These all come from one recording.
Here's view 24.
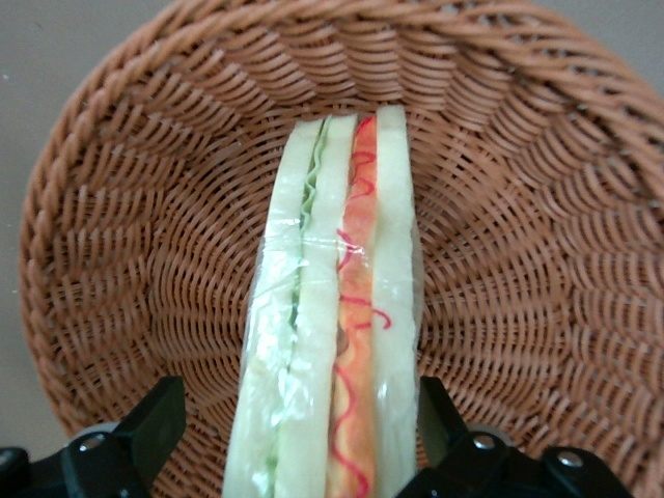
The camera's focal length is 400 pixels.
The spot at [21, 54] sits 20.9 cm from the camera.
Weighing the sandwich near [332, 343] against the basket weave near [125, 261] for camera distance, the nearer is the sandwich.
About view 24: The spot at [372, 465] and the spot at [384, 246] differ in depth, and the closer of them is the spot at [372, 465].
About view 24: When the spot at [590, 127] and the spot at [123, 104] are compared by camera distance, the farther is the spot at [123, 104].
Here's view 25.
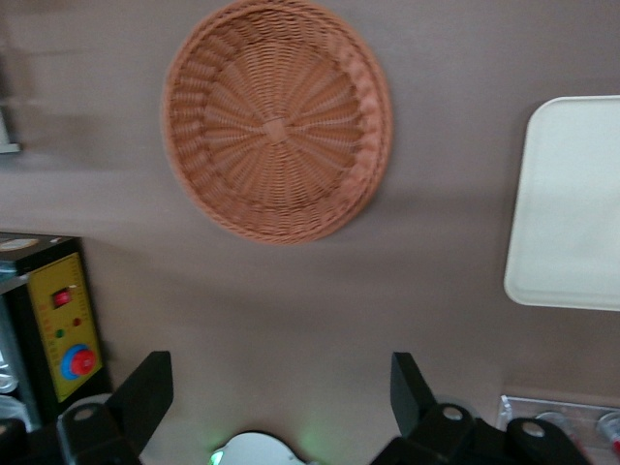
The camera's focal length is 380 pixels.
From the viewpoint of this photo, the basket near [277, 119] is 49.6 cm away.
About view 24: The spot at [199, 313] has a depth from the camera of 22.0 cm.
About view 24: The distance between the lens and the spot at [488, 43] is 12.7 cm.
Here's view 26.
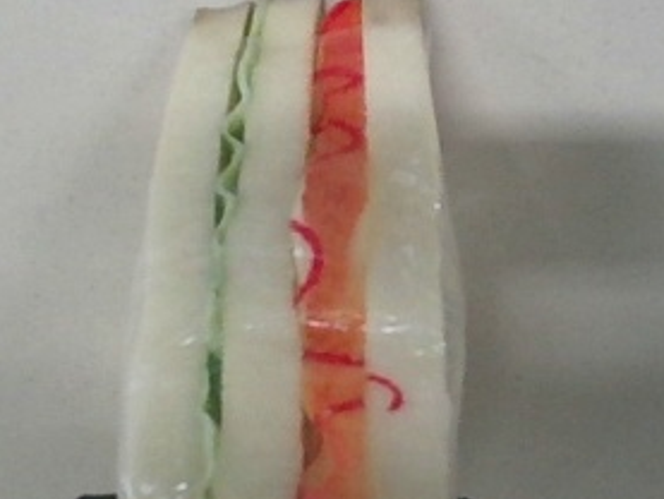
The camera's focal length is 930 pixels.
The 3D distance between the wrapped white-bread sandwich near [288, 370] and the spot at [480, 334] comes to 8.2 cm.
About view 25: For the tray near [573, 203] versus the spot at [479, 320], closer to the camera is the tray near [573, 203].
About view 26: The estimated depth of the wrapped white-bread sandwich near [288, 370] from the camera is 13.6 cm.
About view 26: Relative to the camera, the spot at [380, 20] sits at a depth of 17.4 cm.
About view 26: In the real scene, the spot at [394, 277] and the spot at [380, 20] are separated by 5.9 cm, point to point.
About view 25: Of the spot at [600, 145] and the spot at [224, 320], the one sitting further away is the spot at [224, 320].
